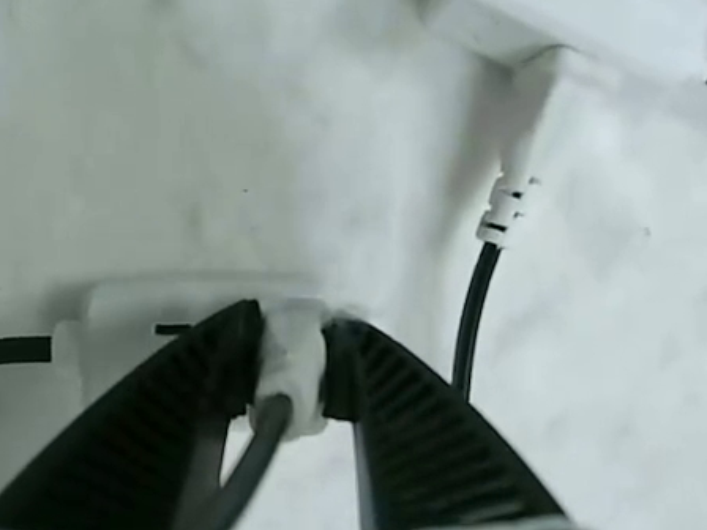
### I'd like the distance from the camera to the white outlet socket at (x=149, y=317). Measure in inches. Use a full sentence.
The white outlet socket at (x=149, y=317) is at a depth of 6.0 in.

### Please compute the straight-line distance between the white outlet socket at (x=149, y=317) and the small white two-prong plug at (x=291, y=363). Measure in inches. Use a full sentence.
A string stretched from the white outlet socket at (x=149, y=317) to the small white two-prong plug at (x=291, y=363) would measure 1.7 in.

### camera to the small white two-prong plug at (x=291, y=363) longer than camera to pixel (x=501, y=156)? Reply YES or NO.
NO

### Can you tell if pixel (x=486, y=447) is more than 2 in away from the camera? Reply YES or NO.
YES

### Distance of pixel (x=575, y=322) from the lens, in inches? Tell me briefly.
The picture puts pixel (x=575, y=322) at a depth of 6.3 in.

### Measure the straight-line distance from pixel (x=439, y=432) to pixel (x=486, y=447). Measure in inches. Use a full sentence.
The actual distance between pixel (x=439, y=432) and pixel (x=486, y=447) is close to 0.3 in.

